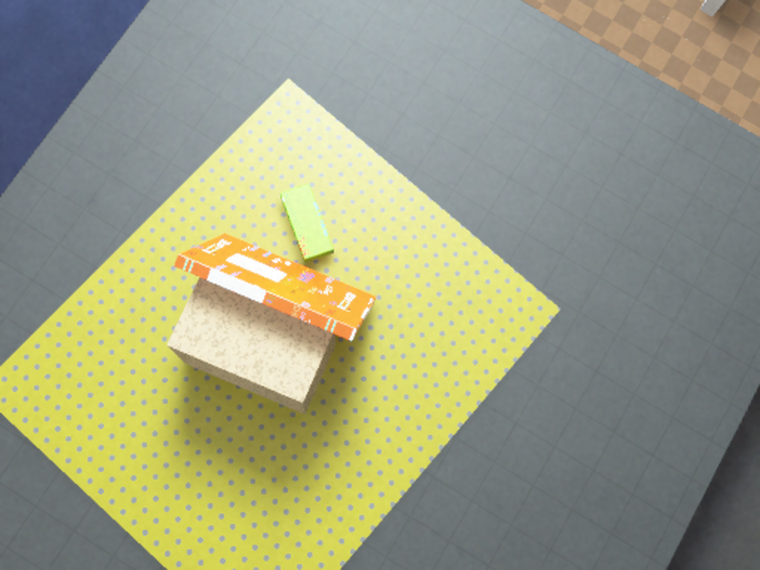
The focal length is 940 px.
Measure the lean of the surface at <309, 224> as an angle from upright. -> 90°
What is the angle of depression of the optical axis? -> 76°
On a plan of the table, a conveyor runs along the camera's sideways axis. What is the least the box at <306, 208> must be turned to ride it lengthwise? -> 70°
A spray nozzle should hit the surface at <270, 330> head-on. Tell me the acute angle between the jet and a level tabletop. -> 90°
